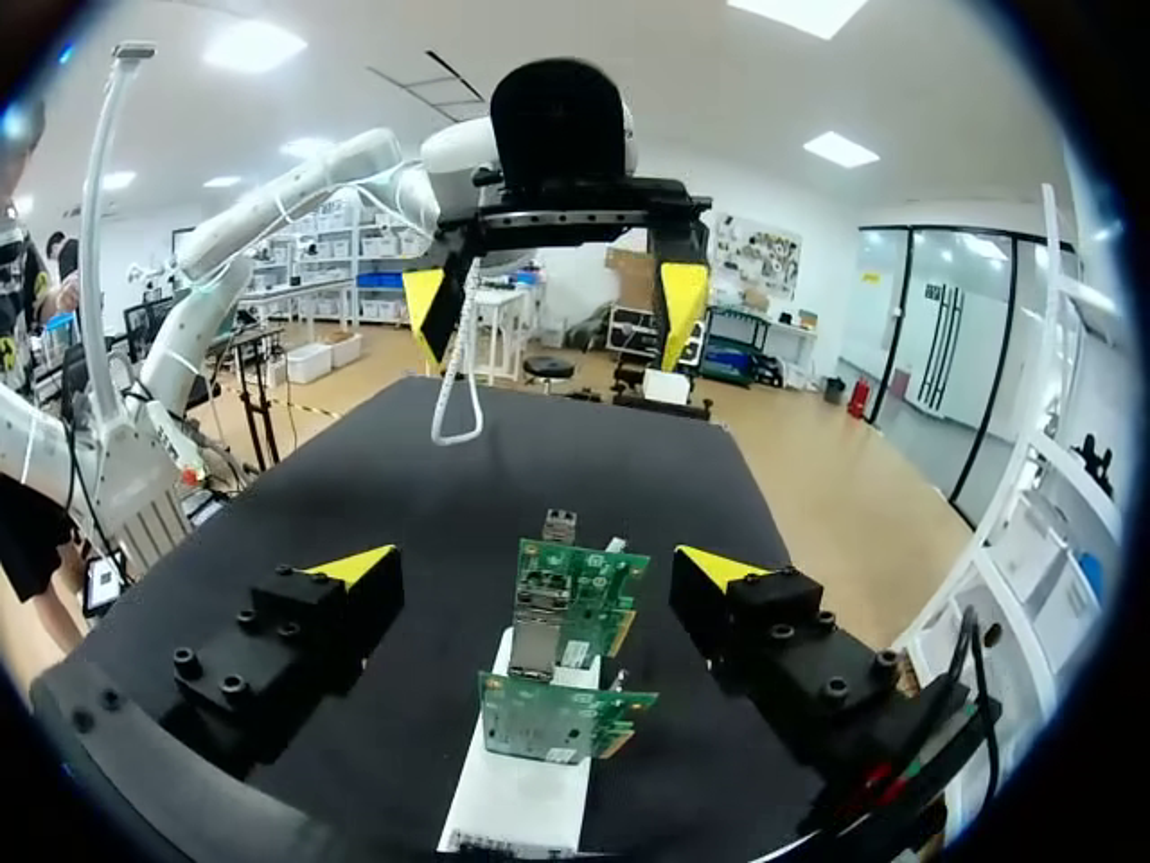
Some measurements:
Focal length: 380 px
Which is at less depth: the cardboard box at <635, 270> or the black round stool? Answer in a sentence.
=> From the camera's viewpoint, the closer of the cardboard box at <635, 270> and the black round stool is the black round stool.
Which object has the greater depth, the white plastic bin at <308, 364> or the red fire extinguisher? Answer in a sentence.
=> Of the white plastic bin at <308, 364> and the red fire extinguisher, the camera is farther from the red fire extinguisher.
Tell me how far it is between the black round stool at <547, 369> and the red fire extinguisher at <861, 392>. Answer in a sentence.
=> The red fire extinguisher at <861, 392> lies at a distance from the black round stool at <547, 369> of about 363.9 cm.
